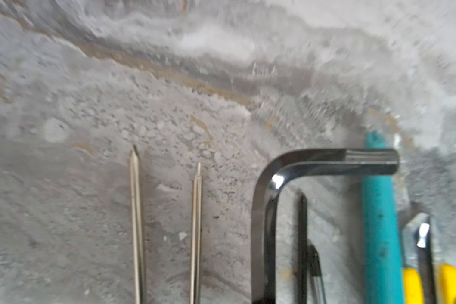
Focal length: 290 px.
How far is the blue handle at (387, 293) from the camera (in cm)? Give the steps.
Actual size ≈ 1.4 cm
Edge pixels: (366, 295), (402, 292)
Size in pixels = sqrt((402 - 366)^2 + (295 - 292)^2) = 36 px
Depth = focal length * actual size / size in pixels = 290 * 1.4 / 36 = 11.3 cm
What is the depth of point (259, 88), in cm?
13.8
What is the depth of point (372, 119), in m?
0.143
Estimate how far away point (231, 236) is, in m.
0.134
